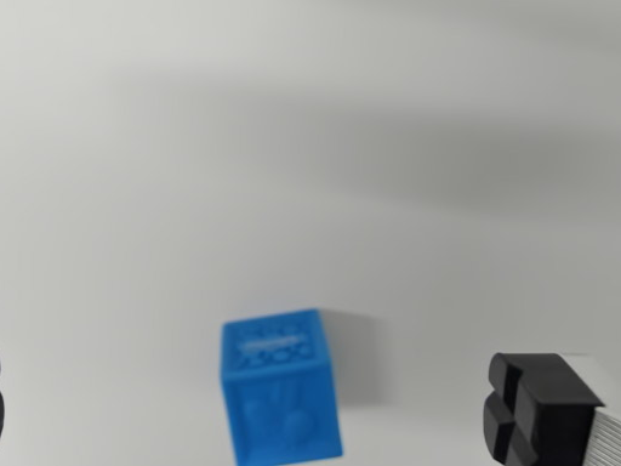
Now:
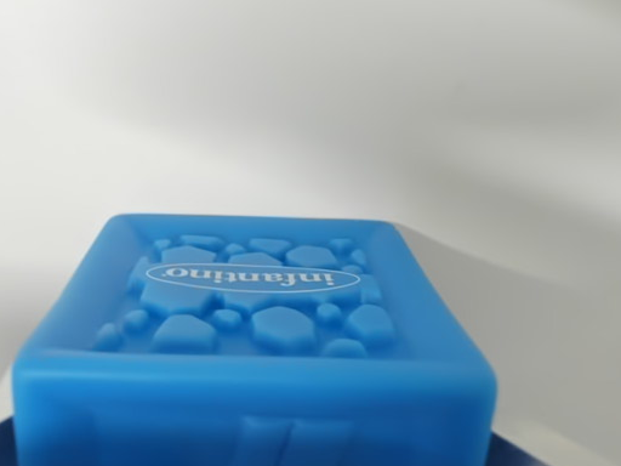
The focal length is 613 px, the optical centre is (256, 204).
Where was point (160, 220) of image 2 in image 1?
[245, 321]
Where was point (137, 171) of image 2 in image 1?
[235, 307]
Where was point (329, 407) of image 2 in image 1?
[301, 371]
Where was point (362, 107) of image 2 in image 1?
[303, 274]
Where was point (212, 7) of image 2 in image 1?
[250, 255]
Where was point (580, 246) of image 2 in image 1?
[387, 304]
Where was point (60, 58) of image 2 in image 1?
[206, 278]
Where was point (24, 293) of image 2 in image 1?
[203, 352]
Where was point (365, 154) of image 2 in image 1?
[308, 288]
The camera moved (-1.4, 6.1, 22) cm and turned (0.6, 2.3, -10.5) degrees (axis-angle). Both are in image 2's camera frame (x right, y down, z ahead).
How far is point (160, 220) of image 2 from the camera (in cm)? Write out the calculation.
In image 1: (245, 321)
Lens distortion: small
Corrected for the turn = (245, 321) rotated by (-0.6, -2.3, 10.5) degrees = (199, 322)
Disparity in y = 322 − 220 = 102 px
Pixels from centre = 322 − 204 = 118 px
Depth = (focal length × move down − pixels from centre × move ahead) / disparity = (613 × 6.1 − 118 × 22) / 102 = (3739.3 − 2596) / 102 = 1143.3 / 102 = 11.2 cm
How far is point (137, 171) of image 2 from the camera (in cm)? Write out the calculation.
In image 1: (235, 307)
Lens distortion: small
Corrected for the turn = (235, 307) rotated by (-0.6, -2.3, 10.5) degrees = (191, 306)
Disparity in y = 306 − 171 = 135 px
Pixels from centre = 306 − 204 = 102 px
Depth = (focal length × move down − pixels from centre × move ahead) / disparity = (613 × 6.1 − 102 × 22) / 135 = (3739.3 − 2244) / 135 = 1495.3 / 135 = 11.1 cm
